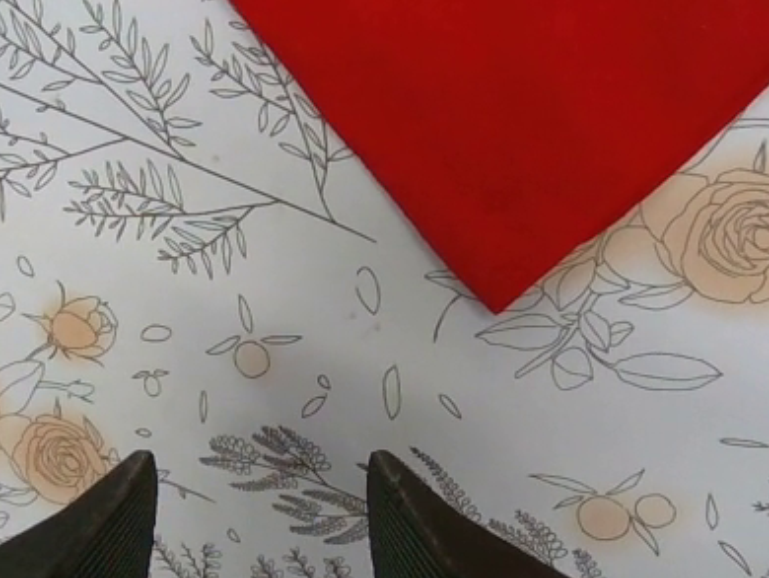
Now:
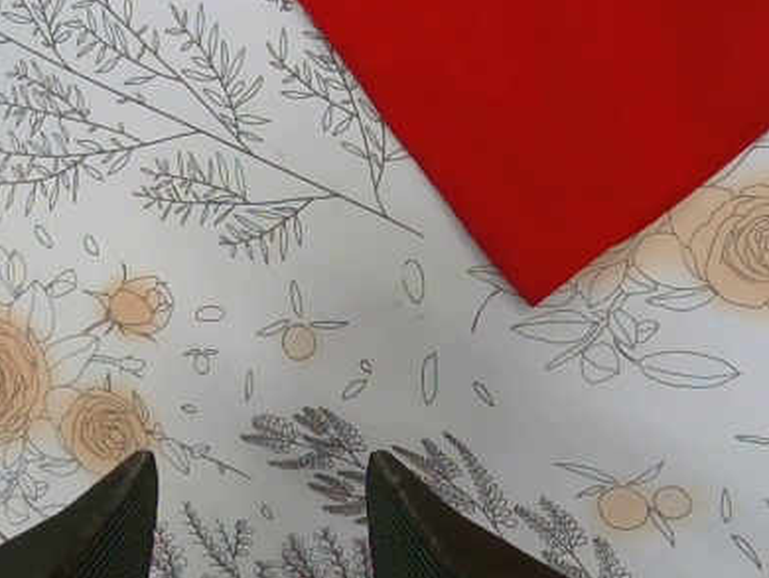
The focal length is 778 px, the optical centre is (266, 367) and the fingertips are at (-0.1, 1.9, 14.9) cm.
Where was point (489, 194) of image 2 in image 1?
[443, 193]
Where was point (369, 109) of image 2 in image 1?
[307, 105]
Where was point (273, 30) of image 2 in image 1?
[196, 22]
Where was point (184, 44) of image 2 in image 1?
[102, 43]
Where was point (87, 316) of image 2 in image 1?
[29, 341]
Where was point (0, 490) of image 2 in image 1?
out of view
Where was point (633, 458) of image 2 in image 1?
[612, 466]
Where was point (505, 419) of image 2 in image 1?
[474, 431]
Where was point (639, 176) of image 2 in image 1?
[605, 167]
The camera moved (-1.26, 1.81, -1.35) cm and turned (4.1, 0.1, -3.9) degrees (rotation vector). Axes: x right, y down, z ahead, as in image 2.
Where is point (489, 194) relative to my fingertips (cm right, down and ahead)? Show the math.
In image 1: (443, 193)
Lens distortion: small
Corrected for the turn = (443, 193) rotated by (-4.1, -0.1, 3.9) degrees = (449, 263)
Disparity in y = 263 − 194 = 69 px
Pixels from centre = 263 − 367 = -104 px
Depth = (focal length × move down − pixels from centre × move ahead) ÷ disparity = (778 × 1.81 − (-104) × (-1.35)) ÷ 69 = (1408.18 − 140.4) ÷ 69 = 1267.78 ÷ 69 = 18.4 cm
Right of the camera = (x − centre x) × depth ÷ focal length = (489 − 266) × 18.4 ÷ 778 = 5.3 cm
Down from the camera = (y − centre y) × depth ÷ focal length = (194 − 367) × 18.4 ÷ 778 = -4.1 cm
From the fingertips = (right, down, depth) − fingertips = (5.3, -4.1, 18.4) − (-0.1, 1.9, 14.9) = (5.4, -6.0, 3.5) cm
Is that point where the fingertips would close? no
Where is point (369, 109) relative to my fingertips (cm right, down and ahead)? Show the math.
In image 1: (307, 105)
Lens distortion: small
Corrected for the turn = (307, 105) rotated by (-4.1, -0.1, 3.9) degrees = (320, 169)
Disparity in y = 169 − 109 = 60 px
Pixels from centre = 169 − 367 = -198 px
Depth = (focal length × move down − pixels from centre × move ahead) ÷ disparity = (778 × 1.81 − (-198) × (-1.35)) ÷ 60 = (1408.18 − 267.3) ÷ 60 = 1140.88 ÷ 60 = 19.0 cm
Right of the camera = (x − centre x) × depth ÷ focal length = (369 − 266) × 19.0 ÷ 778 = 2.5 cm
Down from the camera = (y − centre y) × depth ÷ focal length = (109 − 367) × 19.0 ÷ 778 = -6.3 cm
From the fingertips = (right, down, depth) − fingertips = (2.5, -6.3, 19.0) − (-0.1, 1.9, 14.9) = (2.6, -8.2, 4.1) cm
Is that point where the fingertips would close? no
